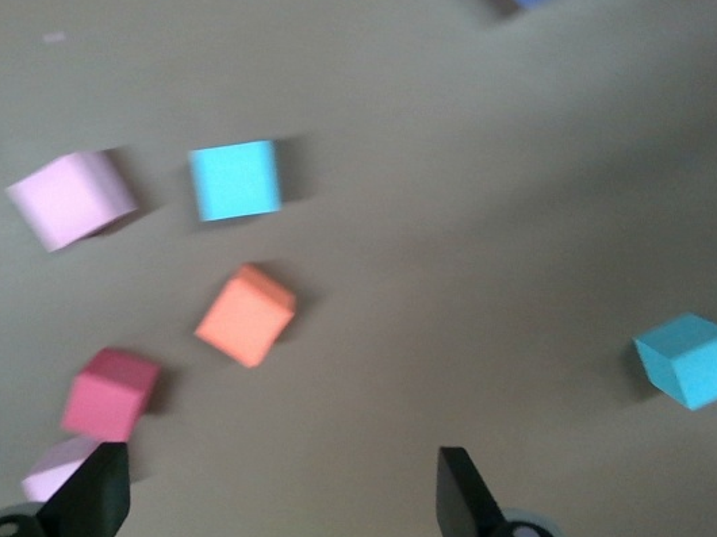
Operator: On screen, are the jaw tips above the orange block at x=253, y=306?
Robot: No.
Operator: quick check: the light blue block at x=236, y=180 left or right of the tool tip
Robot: Left.
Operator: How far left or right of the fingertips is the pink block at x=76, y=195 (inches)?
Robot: 7.5 inches left.
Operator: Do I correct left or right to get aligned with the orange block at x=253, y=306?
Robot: Left.
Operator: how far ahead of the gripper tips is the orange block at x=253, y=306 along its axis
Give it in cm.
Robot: 30.0 centimetres.
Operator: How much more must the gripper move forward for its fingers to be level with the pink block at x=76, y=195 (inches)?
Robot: 11.1 inches.
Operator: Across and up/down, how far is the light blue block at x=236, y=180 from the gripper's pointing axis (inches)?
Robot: 2.2 inches left and 4.6 inches up.
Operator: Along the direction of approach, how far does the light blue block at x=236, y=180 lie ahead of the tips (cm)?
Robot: 28.2 centimetres.
